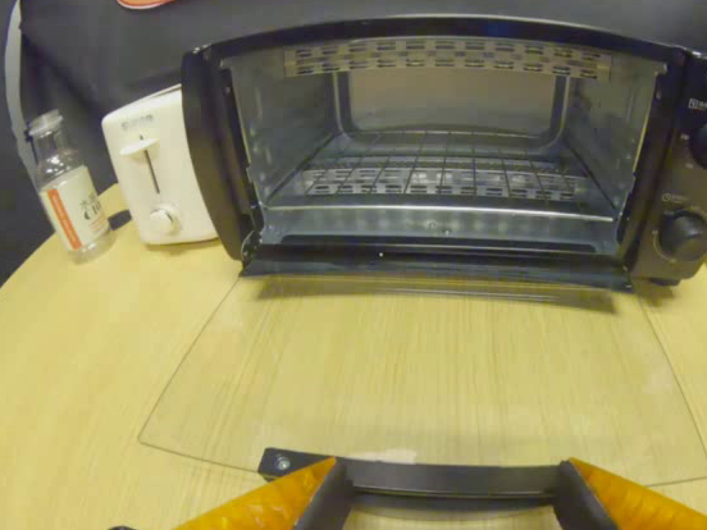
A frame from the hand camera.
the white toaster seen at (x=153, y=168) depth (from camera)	331 millimeters.
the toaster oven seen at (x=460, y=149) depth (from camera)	413 millimeters.
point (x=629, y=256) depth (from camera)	232 millimeters.
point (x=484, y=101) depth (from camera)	420 millimeters.
